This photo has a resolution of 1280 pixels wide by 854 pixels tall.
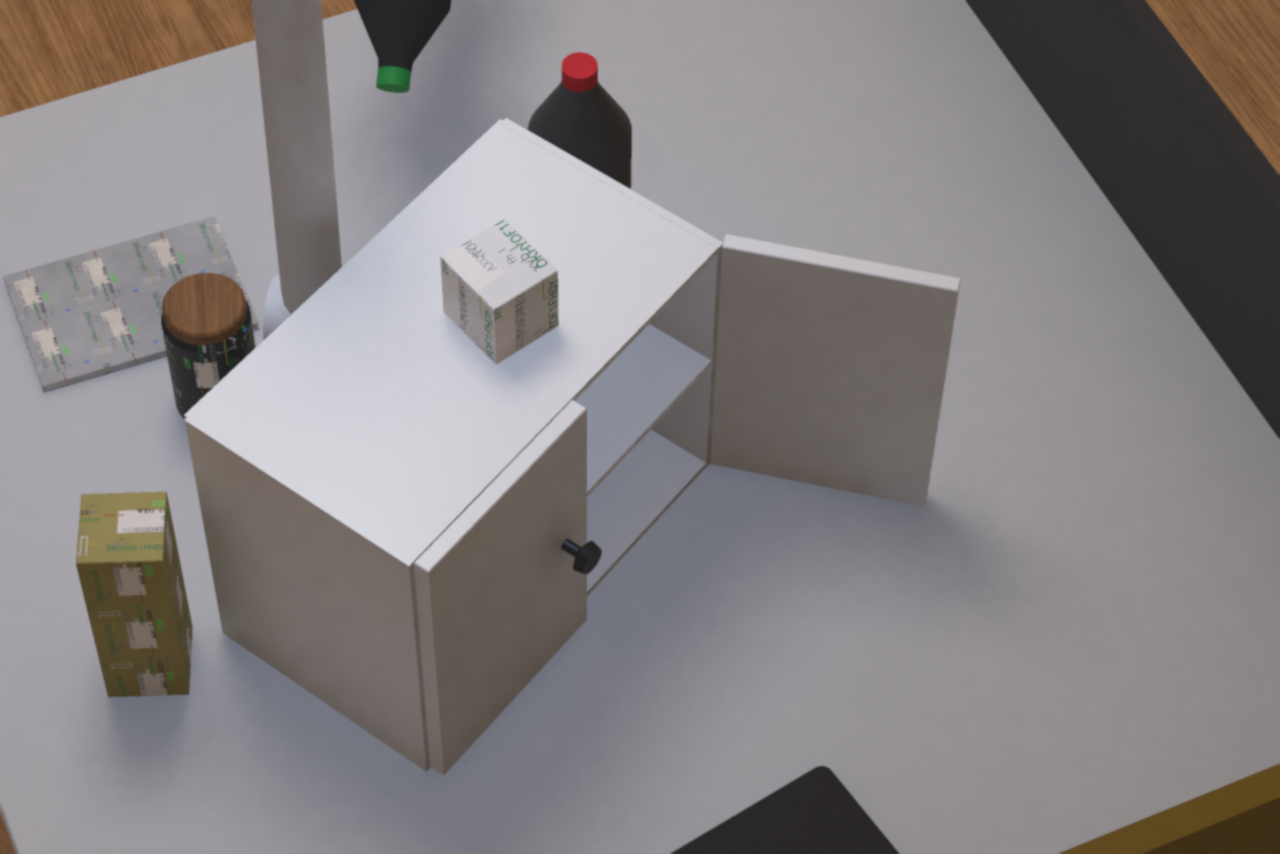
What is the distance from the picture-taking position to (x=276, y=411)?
2259 millimetres

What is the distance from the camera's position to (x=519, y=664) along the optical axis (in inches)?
95.25

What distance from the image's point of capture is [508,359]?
229.2cm

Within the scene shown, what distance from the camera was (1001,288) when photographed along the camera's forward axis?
8.931 ft

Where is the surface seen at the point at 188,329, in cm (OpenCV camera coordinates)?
(-37.8, -8.2, 250.8)

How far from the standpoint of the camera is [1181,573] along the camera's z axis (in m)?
2.536

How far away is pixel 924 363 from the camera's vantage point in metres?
2.419

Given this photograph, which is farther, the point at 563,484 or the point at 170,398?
the point at 170,398

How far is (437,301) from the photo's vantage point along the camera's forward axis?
2.325 metres

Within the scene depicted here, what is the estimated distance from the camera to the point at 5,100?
3890 millimetres

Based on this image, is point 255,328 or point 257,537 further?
point 255,328

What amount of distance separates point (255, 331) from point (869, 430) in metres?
0.571

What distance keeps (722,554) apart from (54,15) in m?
1.797

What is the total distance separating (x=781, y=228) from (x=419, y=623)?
2.243ft

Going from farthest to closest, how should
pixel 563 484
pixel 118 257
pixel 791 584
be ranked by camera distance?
pixel 118 257, pixel 791 584, pixel 563 484

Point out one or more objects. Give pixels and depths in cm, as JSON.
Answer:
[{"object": "book", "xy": [111, 301], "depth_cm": 268.6}]

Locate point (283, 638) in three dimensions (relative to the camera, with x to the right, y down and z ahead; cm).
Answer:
(-28.7, 17.0, 241.3)

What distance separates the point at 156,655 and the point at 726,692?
0.464 metres
